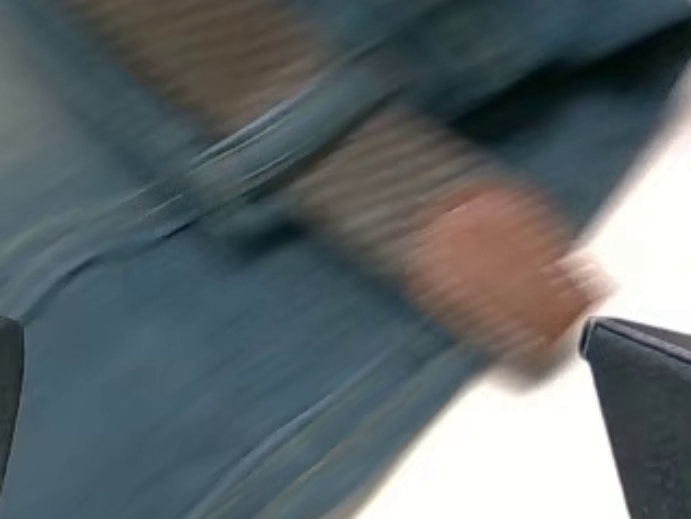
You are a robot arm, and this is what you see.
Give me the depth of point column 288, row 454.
7.3 in

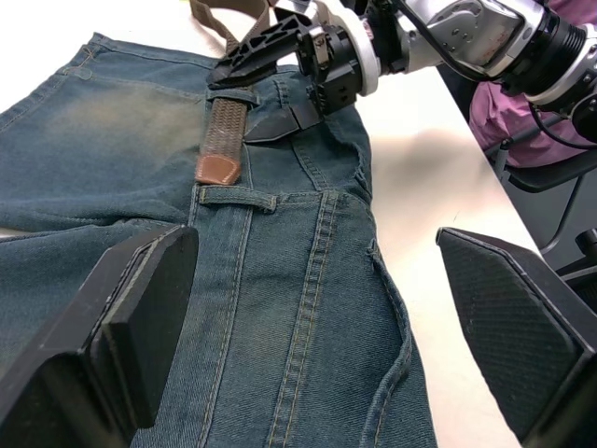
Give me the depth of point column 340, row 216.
10.5 in

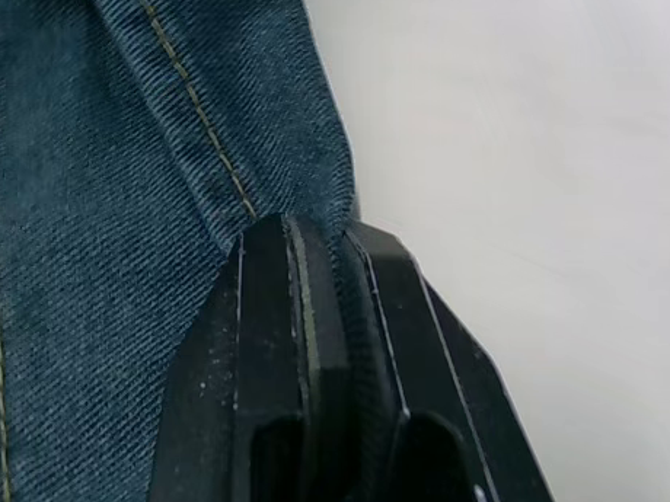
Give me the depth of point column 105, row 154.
3.8 in

